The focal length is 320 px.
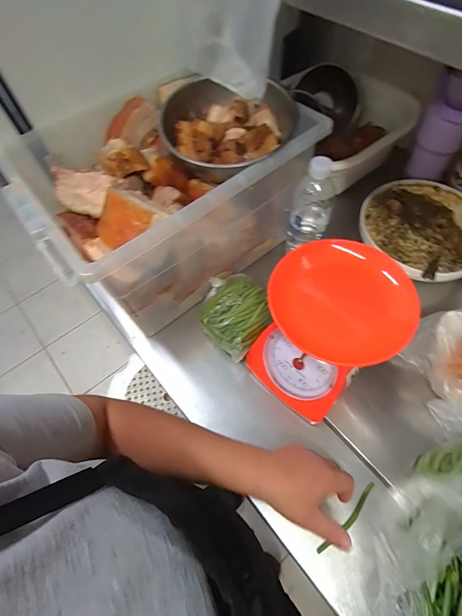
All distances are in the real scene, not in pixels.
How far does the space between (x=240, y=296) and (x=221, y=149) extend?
0.704 feet

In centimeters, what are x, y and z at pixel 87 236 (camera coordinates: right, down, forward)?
(-20.1, -10.1, 46.4)

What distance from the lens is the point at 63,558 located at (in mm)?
171

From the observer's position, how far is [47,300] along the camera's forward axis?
1.605 meters

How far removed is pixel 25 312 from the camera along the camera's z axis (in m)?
1.588

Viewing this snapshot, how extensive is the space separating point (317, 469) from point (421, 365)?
260 millimetres

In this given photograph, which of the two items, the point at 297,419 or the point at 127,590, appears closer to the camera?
the point at 127,590

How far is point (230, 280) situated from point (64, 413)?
0.300 m

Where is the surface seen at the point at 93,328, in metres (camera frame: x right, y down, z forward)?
(-0.611, 0.093, 1.469)

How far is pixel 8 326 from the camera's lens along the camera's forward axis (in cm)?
155.7

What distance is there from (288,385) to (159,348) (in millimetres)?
216

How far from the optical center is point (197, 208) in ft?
1.241

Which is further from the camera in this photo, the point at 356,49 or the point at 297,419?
the point at 356,49

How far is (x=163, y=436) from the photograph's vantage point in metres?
0.332

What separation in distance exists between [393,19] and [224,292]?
356 millimetres

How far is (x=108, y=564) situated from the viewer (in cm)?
18.0

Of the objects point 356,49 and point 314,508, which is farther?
point 356,49

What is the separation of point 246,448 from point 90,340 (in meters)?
1.262

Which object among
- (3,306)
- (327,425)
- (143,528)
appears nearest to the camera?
(143,528)

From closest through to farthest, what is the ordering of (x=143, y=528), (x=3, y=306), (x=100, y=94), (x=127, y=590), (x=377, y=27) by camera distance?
(x=127, y=590)
(x=143, y=528)
(x=377, y=27)
(x=100, y=94)
(x=3, y=306)

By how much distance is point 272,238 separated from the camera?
0.585 m

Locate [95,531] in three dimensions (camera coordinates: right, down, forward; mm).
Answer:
(-77, 129, 188)

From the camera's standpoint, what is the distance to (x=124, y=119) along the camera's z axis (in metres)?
0.521
